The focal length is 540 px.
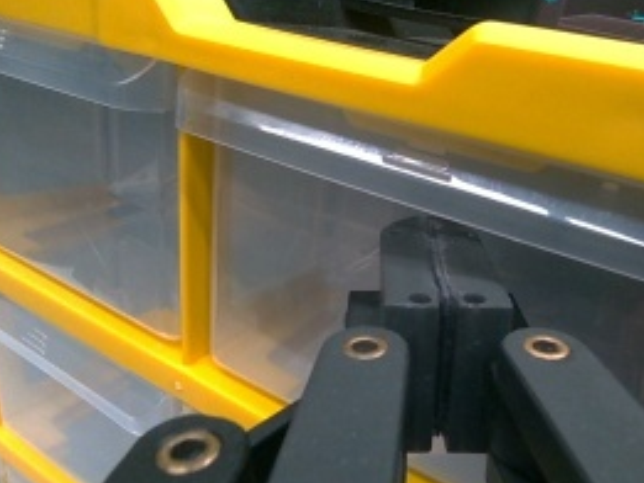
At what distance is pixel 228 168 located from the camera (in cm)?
13.1

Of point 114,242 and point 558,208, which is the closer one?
point 558,208

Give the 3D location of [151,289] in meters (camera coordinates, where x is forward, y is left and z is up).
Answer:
(0.158, 0.048, -0.014)

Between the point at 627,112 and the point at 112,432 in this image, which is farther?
the point at 112,432

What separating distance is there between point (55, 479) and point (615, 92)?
0.830 feet

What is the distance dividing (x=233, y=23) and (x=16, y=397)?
201 mm

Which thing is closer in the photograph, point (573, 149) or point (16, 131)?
point (573, 149)

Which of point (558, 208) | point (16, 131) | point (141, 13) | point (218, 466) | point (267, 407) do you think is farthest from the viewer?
point (16, 131)

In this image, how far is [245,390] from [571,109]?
112 millimetres

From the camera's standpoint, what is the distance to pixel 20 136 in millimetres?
175

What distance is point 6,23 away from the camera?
0.146 metres

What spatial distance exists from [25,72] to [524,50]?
0.126 metres

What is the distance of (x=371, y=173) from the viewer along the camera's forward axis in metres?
0.097

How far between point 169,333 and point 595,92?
5.13 inches

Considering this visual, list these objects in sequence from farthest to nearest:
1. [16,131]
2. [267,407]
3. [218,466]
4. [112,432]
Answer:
[112,432] → [16,131] → [267,407] → [218,466]

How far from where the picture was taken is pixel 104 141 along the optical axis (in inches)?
5.99

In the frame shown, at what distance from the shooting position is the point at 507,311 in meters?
0.079

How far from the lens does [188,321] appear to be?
5.89 inches

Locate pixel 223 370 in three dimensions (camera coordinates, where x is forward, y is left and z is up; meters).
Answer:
(0.154, 0.027, -0.037)

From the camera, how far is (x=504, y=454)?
0.075 metres

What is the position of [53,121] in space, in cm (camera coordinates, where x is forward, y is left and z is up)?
(16.4, 7.7, 3.4)

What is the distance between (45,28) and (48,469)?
0.185m

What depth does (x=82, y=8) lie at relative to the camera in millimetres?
126
